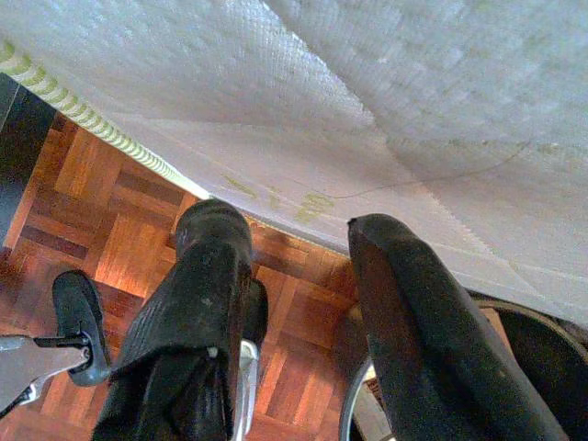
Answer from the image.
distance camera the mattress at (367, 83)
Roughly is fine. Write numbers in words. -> three inches
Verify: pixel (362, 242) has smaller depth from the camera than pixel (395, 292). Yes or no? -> no
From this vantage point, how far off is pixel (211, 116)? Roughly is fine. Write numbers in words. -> five inches
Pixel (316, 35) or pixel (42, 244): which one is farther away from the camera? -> pixel (42, 244)
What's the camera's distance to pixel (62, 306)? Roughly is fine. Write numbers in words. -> twenty-seven inches
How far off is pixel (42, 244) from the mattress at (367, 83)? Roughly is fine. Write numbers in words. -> thirty-one inches
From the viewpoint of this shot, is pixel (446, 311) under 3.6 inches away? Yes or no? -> yes
